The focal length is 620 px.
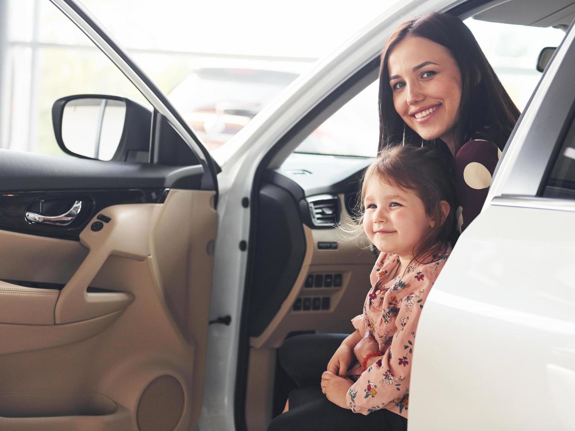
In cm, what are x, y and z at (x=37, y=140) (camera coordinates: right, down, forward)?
(-341, -103, 841)

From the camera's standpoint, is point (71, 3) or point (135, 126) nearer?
point (71, 3)

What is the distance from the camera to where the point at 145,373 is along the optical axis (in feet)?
6.00

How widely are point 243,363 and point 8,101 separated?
251 inches

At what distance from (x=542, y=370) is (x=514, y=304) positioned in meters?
0.11

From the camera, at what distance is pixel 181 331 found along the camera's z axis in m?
1.90

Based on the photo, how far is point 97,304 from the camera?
1731 mm

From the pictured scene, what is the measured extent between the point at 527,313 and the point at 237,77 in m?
7.46

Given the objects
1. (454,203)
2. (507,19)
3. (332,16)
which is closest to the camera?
(454,203)

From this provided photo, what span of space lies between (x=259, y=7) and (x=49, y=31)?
112 inches

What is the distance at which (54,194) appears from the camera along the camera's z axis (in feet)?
5.60

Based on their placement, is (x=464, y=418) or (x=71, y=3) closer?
(x=464, y=418)

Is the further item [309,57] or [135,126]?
[309,57]

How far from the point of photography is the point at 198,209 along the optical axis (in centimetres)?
192

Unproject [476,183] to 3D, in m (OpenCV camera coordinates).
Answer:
(0.43, -0.07, 1.39)

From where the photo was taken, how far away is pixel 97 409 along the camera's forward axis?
70.2 inches

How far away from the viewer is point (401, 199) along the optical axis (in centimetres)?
145

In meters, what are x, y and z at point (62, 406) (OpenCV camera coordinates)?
(-0.63, 0.54, 1.74)

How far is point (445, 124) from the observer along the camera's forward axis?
1.61 metres

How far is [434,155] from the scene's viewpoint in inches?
59.3

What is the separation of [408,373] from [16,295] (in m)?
1.04

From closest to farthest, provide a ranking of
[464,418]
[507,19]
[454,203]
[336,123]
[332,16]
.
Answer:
[464,418]
[454,203]
[507,19]
[336,123]
[332,16]

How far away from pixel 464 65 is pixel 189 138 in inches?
33.1
